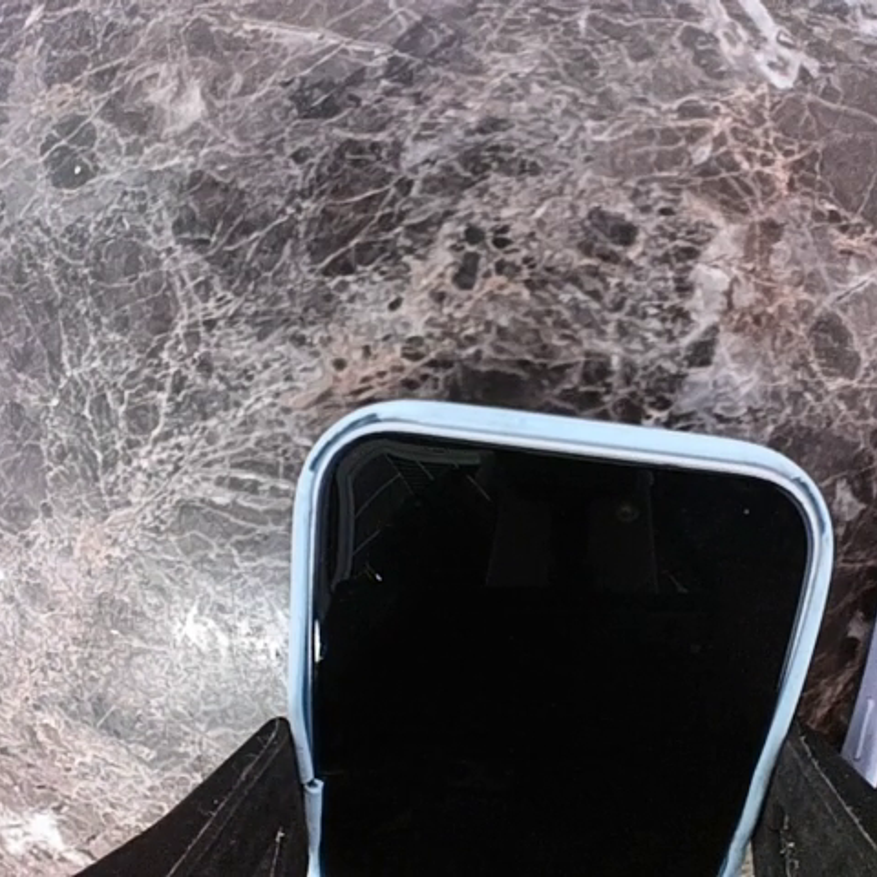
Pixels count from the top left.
In image space from the wrist cam, does the gripper go up or down toward the phone located at (558,612)?
Answer:
up
The phone located at (558,612), left or right of the fingertips, and how much in cm? Leave out the unit. Use signs: + is right.
Answer:
0.4
How far back from the lens is the phone located at (558,612) in cm? Leave out the unit.
Answer:
8.4
